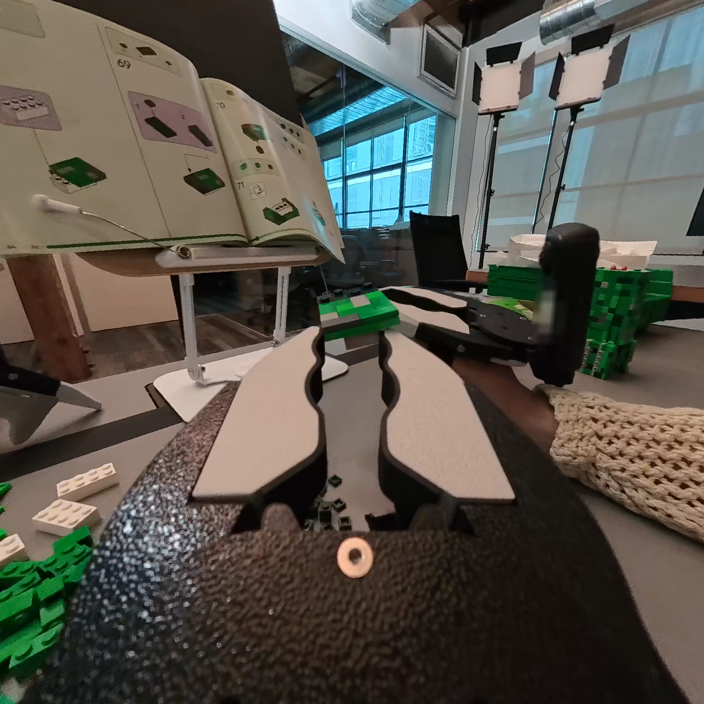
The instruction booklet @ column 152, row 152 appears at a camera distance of 255 mm.
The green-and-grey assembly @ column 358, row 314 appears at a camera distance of 123 mm.
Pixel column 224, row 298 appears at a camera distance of 3889 mm.
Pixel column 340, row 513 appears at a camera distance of 204 mm.
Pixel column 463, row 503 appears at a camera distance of 62 mm.
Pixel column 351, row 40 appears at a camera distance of 2587 mm.
